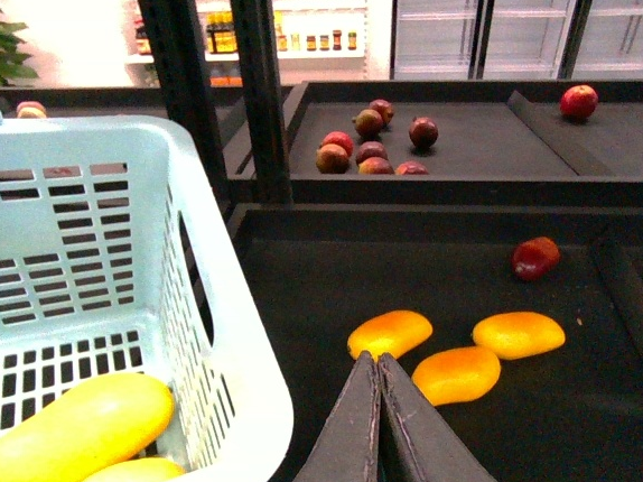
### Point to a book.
This image doesn't seem to have a book in it.

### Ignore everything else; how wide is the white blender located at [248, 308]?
I can't see the white blender here.

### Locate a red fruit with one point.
[537, 257]

